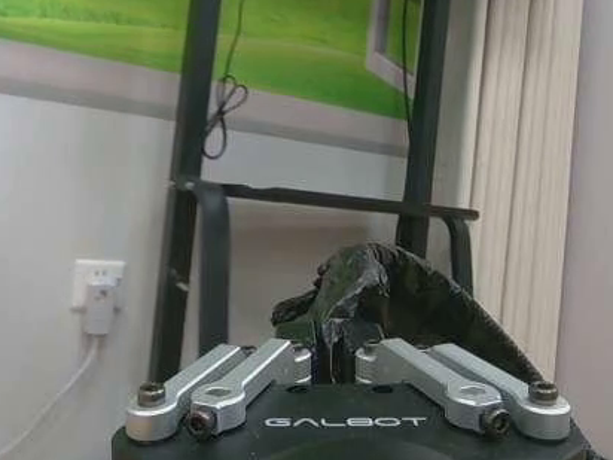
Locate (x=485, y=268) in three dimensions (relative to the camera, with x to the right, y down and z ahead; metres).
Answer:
(0.393, 0.084, 1.298)

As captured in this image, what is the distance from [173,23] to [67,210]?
0.378 metres

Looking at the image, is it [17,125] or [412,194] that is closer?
[17,125]

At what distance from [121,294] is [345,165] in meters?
0.532

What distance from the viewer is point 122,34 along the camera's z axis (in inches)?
38.66

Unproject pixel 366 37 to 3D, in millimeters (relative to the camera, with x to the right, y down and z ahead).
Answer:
(131, -416, 1254)

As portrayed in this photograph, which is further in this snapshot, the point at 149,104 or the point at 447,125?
the point at 447,125

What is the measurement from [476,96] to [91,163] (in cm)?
79.8

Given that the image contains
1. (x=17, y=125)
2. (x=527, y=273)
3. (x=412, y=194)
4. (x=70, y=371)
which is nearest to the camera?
(x=17, y=125)

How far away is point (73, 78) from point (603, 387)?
4.321 ft

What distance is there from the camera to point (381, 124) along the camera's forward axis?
1.298 meters

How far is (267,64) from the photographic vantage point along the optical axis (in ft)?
3.719

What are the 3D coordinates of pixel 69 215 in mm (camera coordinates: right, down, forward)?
(-395, -25, 968)

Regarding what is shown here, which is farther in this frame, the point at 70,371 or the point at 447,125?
the point at 447,125

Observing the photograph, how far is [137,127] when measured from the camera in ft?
3.323

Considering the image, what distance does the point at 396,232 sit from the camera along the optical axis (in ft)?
4.071

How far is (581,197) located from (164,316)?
1.055 meters

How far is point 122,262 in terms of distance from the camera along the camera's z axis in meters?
1.023

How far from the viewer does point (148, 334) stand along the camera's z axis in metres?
1.061

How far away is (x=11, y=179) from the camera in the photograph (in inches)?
36.04

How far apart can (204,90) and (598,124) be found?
996 millimetres

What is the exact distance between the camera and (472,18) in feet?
4.088

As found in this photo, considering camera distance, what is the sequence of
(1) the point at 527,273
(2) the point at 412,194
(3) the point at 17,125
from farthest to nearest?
(1) the point at 527,273, (2) the point at 412,194, (3) the point at 17,125
